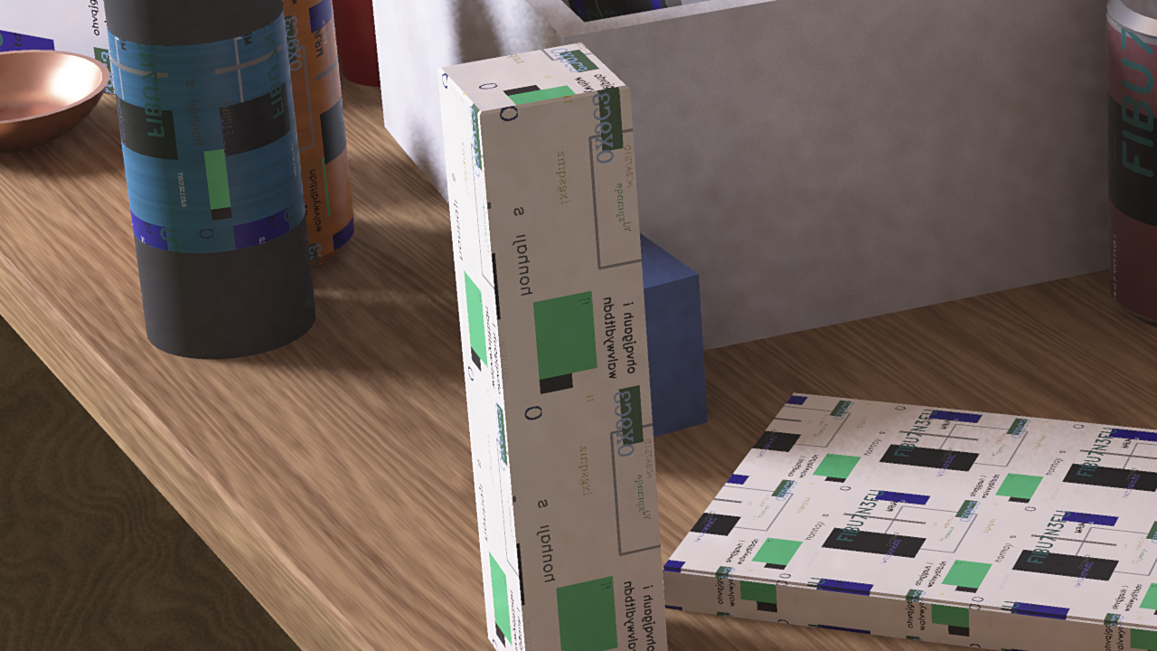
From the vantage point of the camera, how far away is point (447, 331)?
125.9cm

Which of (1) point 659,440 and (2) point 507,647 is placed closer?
(2) point 507,647

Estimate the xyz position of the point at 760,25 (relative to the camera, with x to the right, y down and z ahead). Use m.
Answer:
(0.060, -0.099, 1.191)

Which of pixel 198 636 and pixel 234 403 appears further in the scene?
pixel 198 636

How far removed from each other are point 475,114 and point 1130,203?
0.332 metres

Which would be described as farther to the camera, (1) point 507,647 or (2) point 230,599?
(2) point 230,599

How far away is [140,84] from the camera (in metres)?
1.216

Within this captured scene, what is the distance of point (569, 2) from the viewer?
137.9 cm

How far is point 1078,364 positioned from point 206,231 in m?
0.297

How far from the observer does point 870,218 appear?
1.231m

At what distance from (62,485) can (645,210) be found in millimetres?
746

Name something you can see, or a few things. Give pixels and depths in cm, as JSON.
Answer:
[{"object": "box", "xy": [555, 350], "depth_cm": 98.2}]

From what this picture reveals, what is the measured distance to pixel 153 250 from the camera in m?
1.243

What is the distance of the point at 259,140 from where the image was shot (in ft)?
4.023

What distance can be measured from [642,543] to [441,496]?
143mm

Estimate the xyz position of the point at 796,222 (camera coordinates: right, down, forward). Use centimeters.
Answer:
(7.4, -3.5, 122.3)

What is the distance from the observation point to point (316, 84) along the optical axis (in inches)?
50.82

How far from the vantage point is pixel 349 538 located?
3.677 feet
